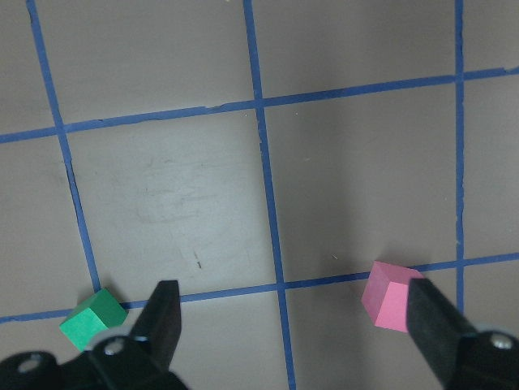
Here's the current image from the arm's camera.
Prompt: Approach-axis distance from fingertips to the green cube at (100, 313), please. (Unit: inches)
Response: about 10.5 in

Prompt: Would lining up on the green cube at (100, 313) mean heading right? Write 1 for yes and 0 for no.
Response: 0

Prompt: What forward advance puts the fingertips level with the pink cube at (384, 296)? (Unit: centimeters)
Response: about 26.4 cm

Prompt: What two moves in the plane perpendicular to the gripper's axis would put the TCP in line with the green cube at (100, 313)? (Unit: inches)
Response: 8.6 in left, 6.5 in down

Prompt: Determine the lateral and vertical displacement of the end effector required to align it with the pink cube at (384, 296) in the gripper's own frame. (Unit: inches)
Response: 4.8 in right, 5.5 in down

